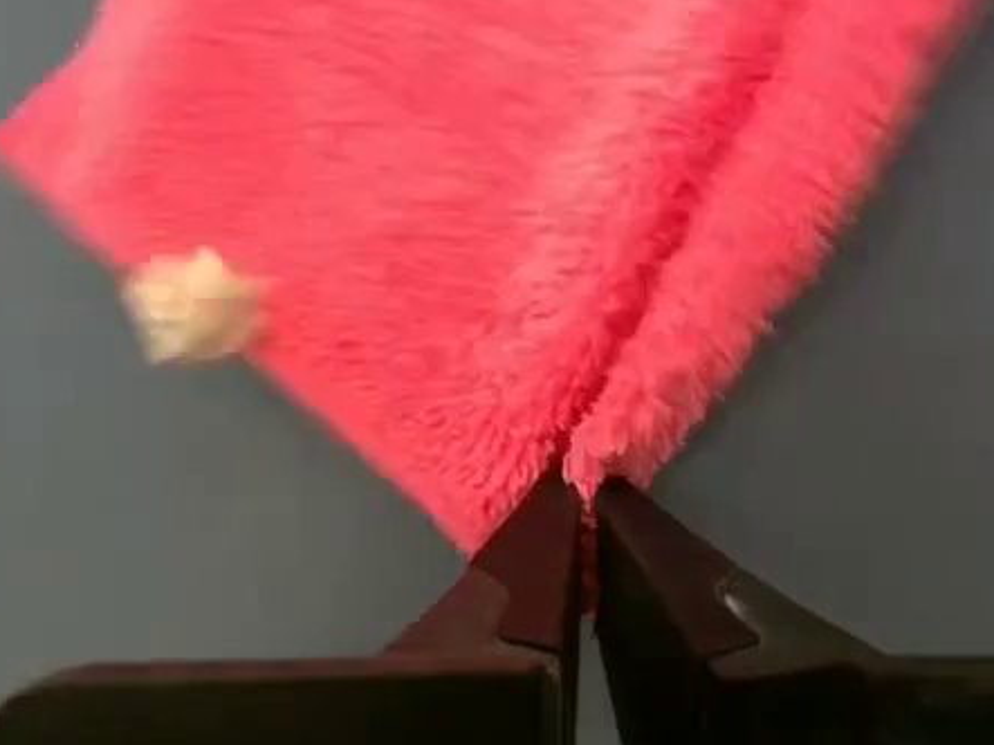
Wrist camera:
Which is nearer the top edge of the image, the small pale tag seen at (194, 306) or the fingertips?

The small pale tag seen at (194, 306) is nearer the top of the image than the fingertips.

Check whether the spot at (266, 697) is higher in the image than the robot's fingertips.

No.

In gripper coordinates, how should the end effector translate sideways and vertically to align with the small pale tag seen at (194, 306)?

You'd move 6.7 cm to the left and 2.5 cm up.

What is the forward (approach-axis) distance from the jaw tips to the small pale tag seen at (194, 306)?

I'd say 2.9 cm.

